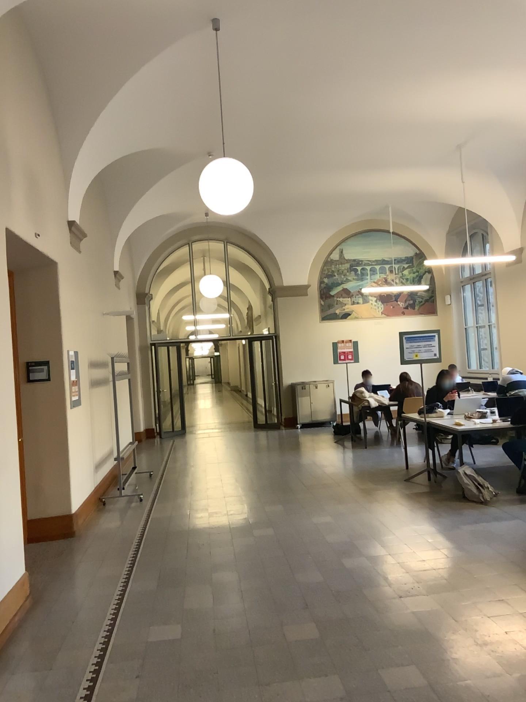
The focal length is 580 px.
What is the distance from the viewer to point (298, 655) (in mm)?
3094

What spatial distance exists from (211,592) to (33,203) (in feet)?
10.9

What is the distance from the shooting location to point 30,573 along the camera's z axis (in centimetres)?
447

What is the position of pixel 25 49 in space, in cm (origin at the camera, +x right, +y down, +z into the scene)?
(-199, -246, 489)

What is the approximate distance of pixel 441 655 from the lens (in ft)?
9.86

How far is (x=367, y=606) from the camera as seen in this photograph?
3611 millimetres

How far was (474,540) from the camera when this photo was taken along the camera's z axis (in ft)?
15.4

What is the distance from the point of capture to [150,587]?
4133 mm

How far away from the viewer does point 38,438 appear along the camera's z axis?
4887 millimetres

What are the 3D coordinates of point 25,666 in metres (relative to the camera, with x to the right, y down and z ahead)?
(-1.29, 1.75, 3.16)

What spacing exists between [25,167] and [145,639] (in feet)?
11.6

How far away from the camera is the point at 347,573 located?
4.16 meters

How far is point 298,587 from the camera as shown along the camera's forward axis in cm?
398

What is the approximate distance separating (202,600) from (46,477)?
1922mm

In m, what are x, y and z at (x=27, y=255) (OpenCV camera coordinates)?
(-1.92, -0.72, 4.78)
